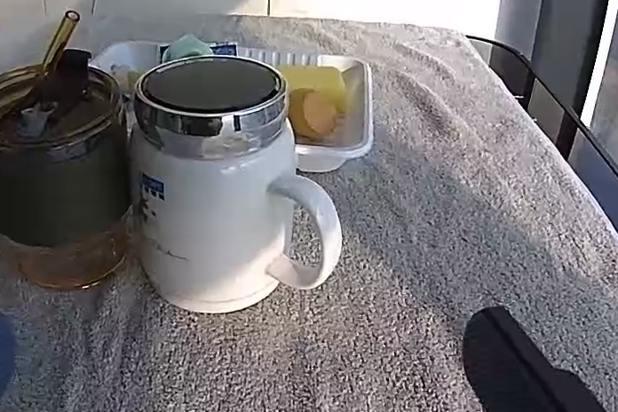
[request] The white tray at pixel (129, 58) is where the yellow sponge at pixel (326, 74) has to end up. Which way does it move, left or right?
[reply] left
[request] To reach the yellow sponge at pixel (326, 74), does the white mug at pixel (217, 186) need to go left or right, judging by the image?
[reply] right
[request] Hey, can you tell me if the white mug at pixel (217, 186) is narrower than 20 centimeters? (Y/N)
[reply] Y
